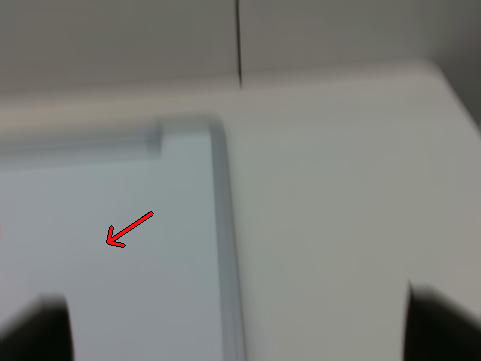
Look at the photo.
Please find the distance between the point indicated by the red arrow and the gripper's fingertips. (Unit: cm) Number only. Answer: 34.6
